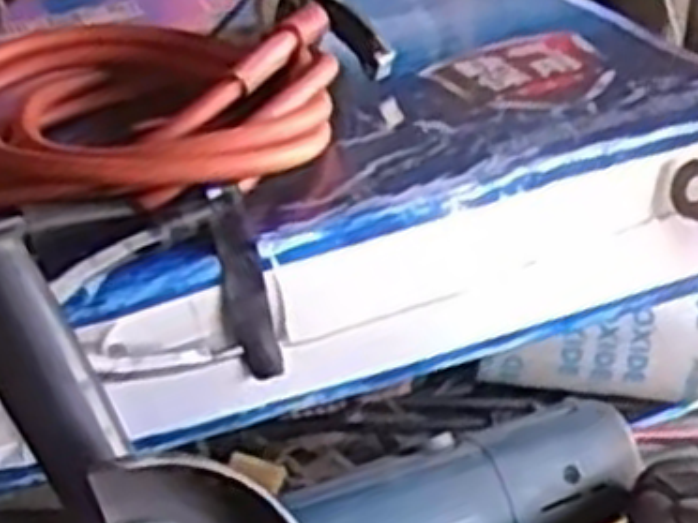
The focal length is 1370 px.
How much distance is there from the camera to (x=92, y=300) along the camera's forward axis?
55.4cm

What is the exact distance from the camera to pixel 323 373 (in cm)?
59.2

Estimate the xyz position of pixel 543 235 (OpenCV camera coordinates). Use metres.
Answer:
(0.086, -0.011, 0.607)

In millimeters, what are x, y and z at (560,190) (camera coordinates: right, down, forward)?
(93, -31, 600)

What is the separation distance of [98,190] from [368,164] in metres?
0.122

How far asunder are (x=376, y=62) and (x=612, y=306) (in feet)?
0.575

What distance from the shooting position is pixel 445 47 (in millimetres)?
761

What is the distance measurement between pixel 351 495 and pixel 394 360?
0.099 metres

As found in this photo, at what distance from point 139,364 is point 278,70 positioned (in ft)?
0.558

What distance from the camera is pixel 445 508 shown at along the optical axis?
1.753 ft

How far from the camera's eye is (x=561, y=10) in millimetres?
774

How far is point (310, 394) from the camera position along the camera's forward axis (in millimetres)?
599

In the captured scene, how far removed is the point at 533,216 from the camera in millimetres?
601

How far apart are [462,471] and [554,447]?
1.79 inches

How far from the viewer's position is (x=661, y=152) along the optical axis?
61.3 centimetres

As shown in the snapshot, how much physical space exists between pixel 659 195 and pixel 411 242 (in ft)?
0.409

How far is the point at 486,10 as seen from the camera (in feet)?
2.701

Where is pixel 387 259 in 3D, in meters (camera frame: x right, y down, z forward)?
(0.017, 0.000, 0.579)
